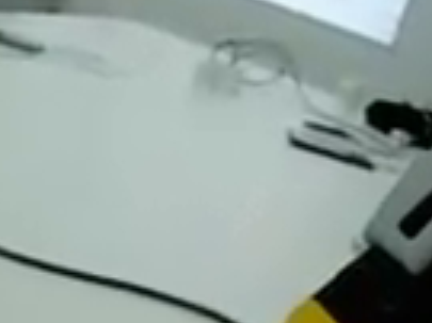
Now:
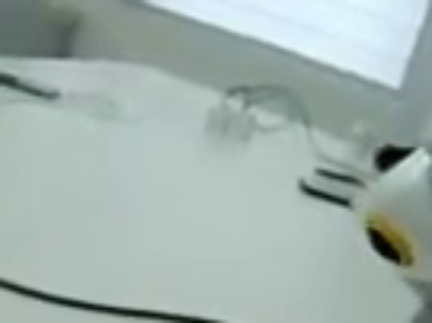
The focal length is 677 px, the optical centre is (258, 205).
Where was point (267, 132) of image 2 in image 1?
[256, 86]
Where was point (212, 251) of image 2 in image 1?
[198, 205]
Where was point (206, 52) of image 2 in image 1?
[196, 8]
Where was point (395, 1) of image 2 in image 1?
out of view
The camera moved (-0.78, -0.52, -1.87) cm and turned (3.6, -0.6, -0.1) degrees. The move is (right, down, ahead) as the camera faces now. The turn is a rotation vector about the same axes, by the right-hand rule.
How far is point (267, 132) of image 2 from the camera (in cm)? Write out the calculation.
Same point in image 1: (256, 86)
Lens distortion: small
Corrected for the turn = (256, 86) rotated by (-3.6, 0.6, 0.1) degrees = (263, 129)
Shift in x = 263 - 267 = -4 px, too small to triangulate
Estimated depth ≈ 175.7 cm
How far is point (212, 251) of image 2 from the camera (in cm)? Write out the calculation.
Same point in image 1: (198, 205)
Lens distortion: small
Corrected for the turn = (198, 205) rotated by (-3.6, 0.6, 0.1) degrees = (205, 247)
Shift in x = 205 - 212 = -7 px, too small to triangulate
Estimated depth ≈ 80.6 cm
